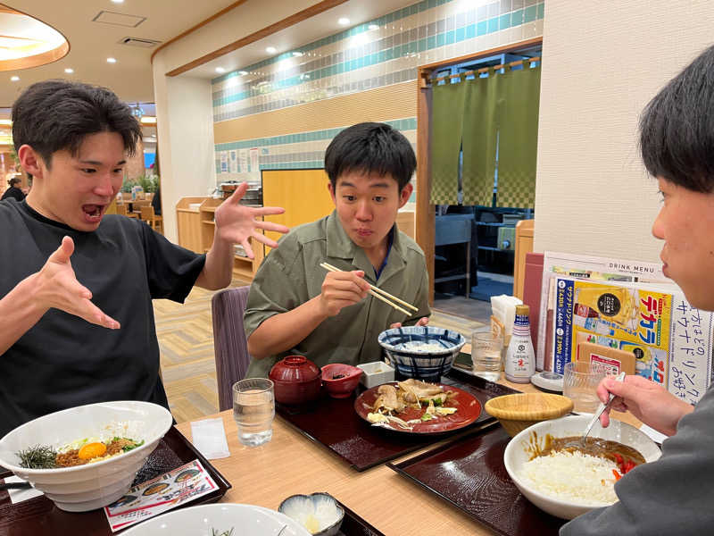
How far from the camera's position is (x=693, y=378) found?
126cm

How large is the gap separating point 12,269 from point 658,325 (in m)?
1.70

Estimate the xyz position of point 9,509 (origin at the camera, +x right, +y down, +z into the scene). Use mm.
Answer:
(-575, 399, 836)

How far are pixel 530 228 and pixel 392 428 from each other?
95.3 inches

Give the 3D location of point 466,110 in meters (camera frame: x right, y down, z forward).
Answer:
(1.01, -1.46, 4.68)

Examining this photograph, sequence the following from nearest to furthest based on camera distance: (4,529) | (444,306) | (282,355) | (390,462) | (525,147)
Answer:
(4,529)
(390,462)
(282,355)
(525,147)
(444,306)

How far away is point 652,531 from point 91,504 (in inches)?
32.2

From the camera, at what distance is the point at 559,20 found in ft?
5.50

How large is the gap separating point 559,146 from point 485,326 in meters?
3.06

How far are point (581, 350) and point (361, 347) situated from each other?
2.16 feet

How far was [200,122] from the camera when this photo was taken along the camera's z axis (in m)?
8.55

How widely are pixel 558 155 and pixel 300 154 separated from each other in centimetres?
517

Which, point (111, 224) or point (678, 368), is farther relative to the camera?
point (111, 224)

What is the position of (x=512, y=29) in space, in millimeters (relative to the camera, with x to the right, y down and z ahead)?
(1244, -1900, 4039)

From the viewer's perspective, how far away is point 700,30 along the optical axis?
4.52 ft

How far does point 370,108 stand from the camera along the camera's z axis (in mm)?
5418

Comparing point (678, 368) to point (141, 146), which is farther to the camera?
point (141, 146)

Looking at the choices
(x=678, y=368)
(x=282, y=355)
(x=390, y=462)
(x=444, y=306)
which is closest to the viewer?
(x=390, y=462)

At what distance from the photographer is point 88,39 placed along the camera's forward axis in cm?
730

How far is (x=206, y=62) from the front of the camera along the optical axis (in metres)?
7.24

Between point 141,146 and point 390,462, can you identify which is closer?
point 390,462

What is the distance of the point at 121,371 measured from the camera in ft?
4.76

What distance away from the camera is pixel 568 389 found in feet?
4.13
